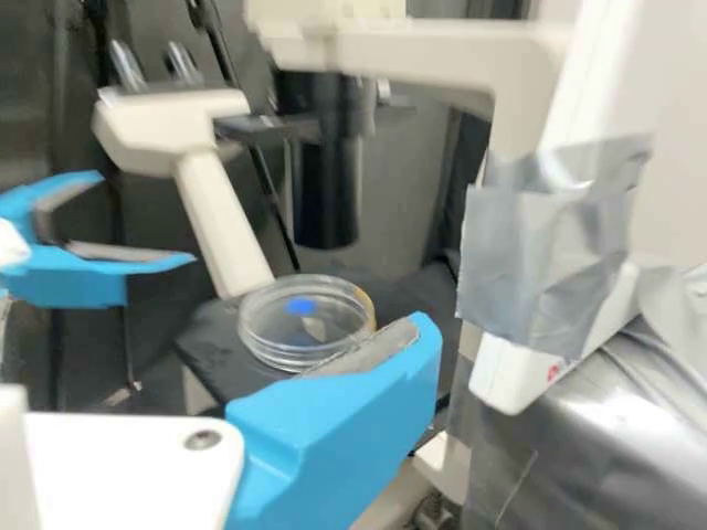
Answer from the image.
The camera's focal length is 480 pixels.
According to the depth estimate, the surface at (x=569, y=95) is 6.0 inches from the camera.
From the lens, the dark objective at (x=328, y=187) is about 11.2 inches away.
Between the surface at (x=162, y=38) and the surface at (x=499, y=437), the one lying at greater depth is the surface at (x=162, y=38).
